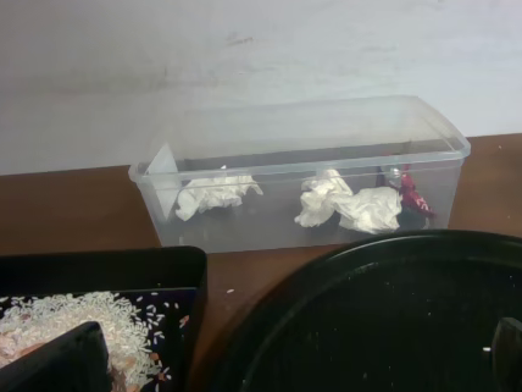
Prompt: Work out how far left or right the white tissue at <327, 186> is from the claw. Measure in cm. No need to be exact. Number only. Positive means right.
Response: 2

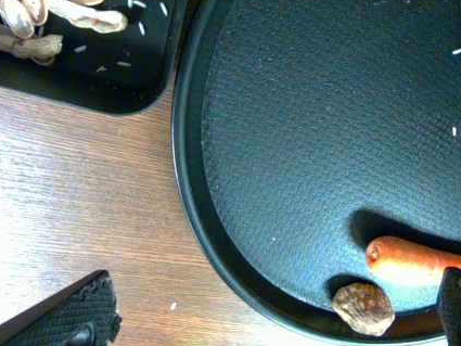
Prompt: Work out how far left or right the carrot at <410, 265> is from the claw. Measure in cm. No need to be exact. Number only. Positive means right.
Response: 10

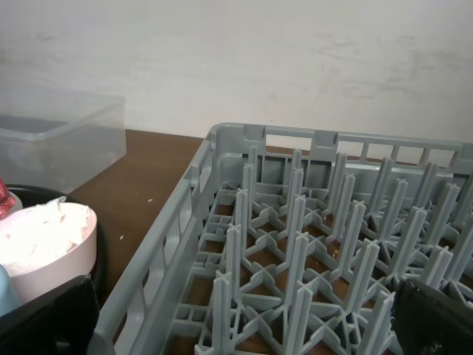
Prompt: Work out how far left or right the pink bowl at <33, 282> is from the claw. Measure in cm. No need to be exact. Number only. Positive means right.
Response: -17

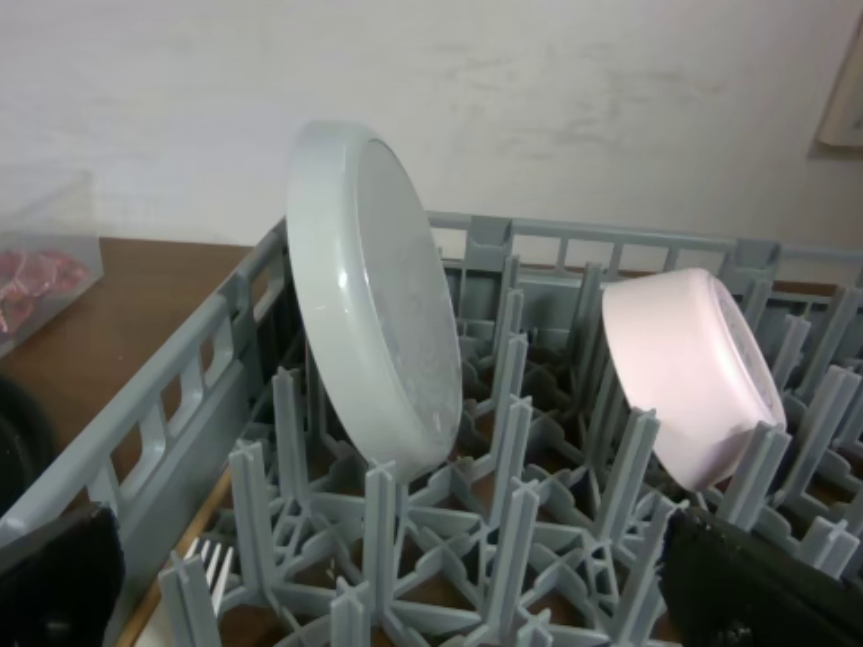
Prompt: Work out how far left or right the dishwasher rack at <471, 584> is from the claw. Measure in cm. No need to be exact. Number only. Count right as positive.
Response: 4

